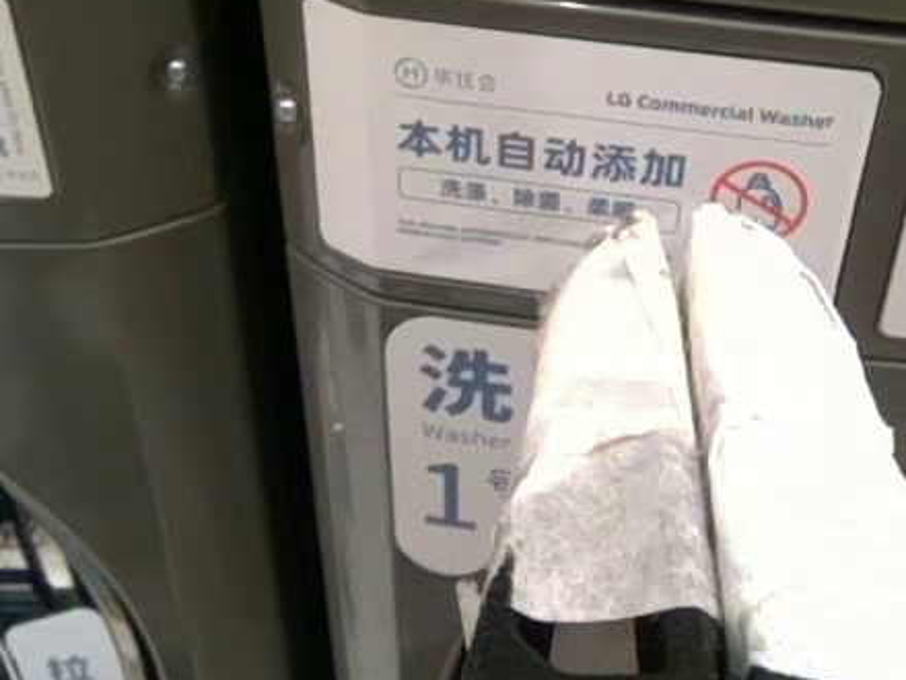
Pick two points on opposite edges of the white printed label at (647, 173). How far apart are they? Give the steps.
Actual span ≈ 18.7 cm
Opposite edges: (314, 128), (852, 202)
Apparent span = √((852 − 314)² + (202 − 128)²) = 543 px
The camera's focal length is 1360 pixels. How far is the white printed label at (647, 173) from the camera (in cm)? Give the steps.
Distance from the camera = focal length × actual span ÷ apparent span = 1360 × 18.7 ÷ 543 = 46.8 cm
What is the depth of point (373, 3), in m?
0.436
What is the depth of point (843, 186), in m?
0.452
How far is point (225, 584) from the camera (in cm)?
68.6
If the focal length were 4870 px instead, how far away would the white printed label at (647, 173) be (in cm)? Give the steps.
Distance from the camera = focal length × actual span ÷ apparent span = 4870 × 18.7 ÷ 543 = 167.7 cm
